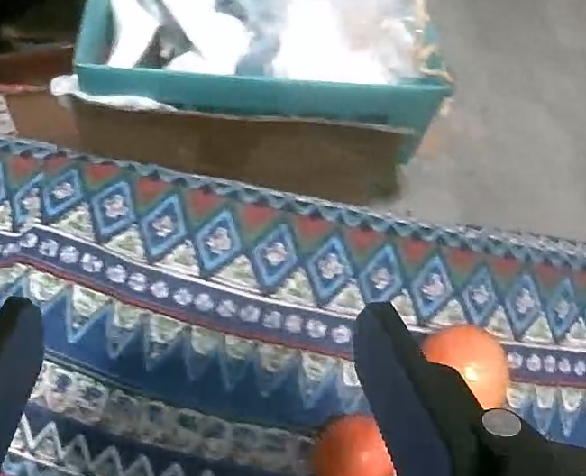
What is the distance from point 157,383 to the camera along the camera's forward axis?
30.5cm

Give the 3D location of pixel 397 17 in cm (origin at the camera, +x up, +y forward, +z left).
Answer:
(18.5, 44.6, -9.4)

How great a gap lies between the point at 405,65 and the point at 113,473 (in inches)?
16.10

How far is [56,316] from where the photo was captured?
296 millimetres

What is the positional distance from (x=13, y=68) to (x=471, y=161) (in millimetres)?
773

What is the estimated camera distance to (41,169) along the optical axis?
349 mm

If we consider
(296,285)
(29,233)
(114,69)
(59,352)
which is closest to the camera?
(59,352)

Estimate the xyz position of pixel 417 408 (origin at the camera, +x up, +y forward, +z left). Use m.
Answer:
(-0.026, 0.082, -0.020)

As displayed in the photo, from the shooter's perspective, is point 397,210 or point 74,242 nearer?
point 74,242

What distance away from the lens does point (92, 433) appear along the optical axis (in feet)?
0.906

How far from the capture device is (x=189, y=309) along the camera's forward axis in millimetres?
330

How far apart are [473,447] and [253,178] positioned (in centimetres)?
52.0

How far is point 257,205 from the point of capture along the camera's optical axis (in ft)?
1.181

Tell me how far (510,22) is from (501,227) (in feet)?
2.076

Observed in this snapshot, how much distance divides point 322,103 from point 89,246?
10.24 inches

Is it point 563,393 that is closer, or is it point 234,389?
point 234,389

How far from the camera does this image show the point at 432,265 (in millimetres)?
363

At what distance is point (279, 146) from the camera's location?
1.770 ft

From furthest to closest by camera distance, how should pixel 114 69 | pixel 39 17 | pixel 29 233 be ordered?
pixel 39 17
pixel 114 69
pixel 29 233

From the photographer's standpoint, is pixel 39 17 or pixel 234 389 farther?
pixel 39 17

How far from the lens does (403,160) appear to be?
590 millimetres

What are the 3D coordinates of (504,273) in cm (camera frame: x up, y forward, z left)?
(-2.8, 37.1, -14.9)

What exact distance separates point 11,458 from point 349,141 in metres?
0.412
